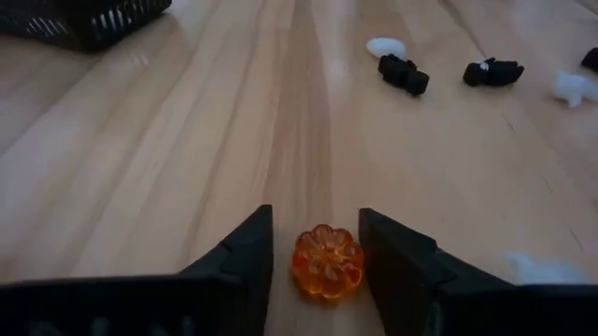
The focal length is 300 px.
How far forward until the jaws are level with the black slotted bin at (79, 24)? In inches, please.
3.0 in.

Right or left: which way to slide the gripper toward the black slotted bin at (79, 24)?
Left.

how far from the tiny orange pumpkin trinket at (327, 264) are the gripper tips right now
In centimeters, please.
2.3 cm.

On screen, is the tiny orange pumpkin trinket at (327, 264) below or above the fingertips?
Below.

